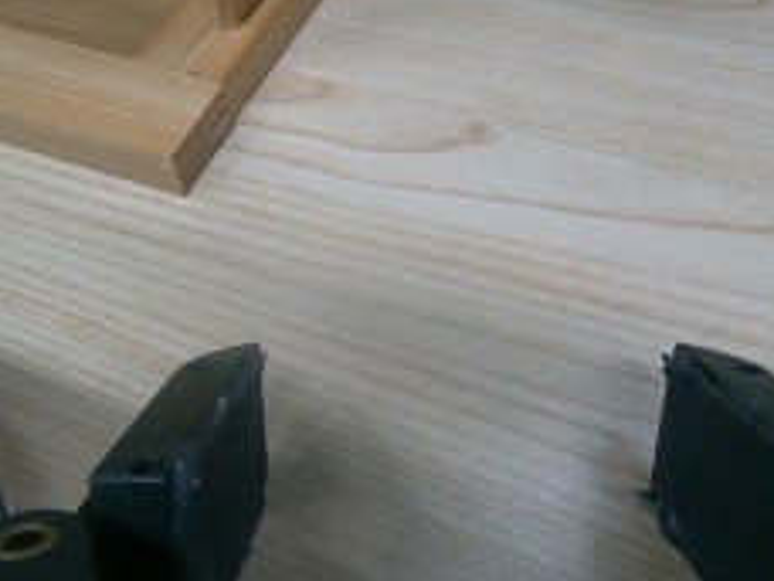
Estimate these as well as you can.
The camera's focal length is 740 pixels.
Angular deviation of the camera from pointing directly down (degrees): 36°
